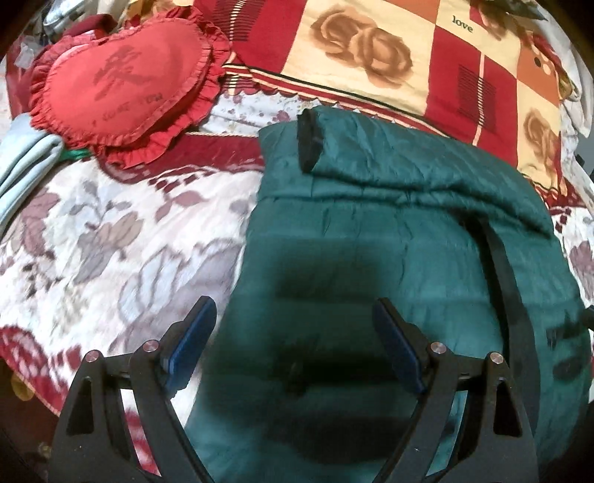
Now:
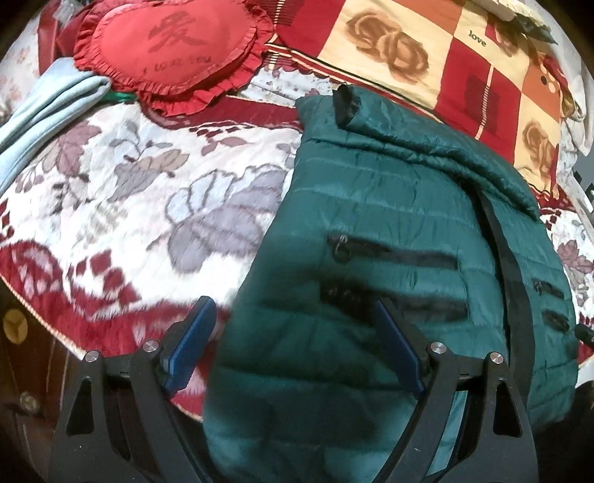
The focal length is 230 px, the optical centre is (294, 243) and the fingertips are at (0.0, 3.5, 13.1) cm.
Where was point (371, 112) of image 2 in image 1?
[341, 149]
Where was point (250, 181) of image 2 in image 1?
[196, 270]
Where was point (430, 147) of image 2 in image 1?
[424, 185]
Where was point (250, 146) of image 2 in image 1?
[204, 207]
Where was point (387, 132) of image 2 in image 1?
[364, 174]
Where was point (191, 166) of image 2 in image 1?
[144, 240]
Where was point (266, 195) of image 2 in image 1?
[212, 291]
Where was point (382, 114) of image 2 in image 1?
[358, 145]
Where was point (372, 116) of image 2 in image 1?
[342, 155]
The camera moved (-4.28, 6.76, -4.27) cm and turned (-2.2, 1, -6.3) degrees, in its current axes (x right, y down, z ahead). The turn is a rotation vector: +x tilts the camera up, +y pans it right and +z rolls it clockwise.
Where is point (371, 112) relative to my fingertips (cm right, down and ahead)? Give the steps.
In image 1: (341, 149)
Lens distortion: too large to triangulate
Estimated depth ≈ 22.7 cm
Right of the camera ≈ 9.1 cm
Down from the camera ≈ -15.4 cm
Offset = (right, down, depth) - fingertips = (9.1, -15.4, 22.7) - (0.0, 3.5, 13.1) = (9.1, -18.9, 9.6) cm
Would the fingertips close on that exact spot? no
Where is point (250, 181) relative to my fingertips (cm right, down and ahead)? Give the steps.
In image 1: (196, 270)
Lens distortion: small
With the camera's turn undone = (196, 270) rotated by (2.2, -1, 6.3) degrees = (190, 250)
Parallax in y = 250 - 181 = 69 px
Pixels from centre = 250 - 243 = 7 px
Depth = (focal length · move down - pixels from centre · move ahead) / parallax = (230 · 6.76 - 7 · (-4.27)) / 69 = (1554.8 - (-29.89)) / 69 = 1584.69 / 69 = 23.0 cm
Right of the camera ≈ -4.5 cm
Down from the camera ≈ -6.4 cm
Offset = (right, down, depth) - fingertips = (-4.5, -6.4, 23.0) - (0.0, 3.5, 13.1) = (-4.5, -9.9, 9.9) cm
Would the fingertips close on that exact spot? no
